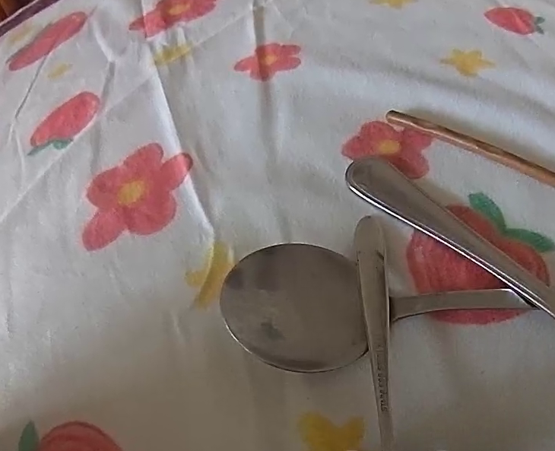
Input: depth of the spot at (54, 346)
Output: 166 mm
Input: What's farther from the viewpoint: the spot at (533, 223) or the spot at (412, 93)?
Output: the spot at (412, 93)
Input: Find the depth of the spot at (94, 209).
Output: 203 mm
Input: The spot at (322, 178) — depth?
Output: 181 mm
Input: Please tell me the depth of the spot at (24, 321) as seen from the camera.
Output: 178 mm
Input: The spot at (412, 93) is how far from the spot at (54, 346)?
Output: 183 mm
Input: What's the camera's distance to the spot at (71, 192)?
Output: 215 mm
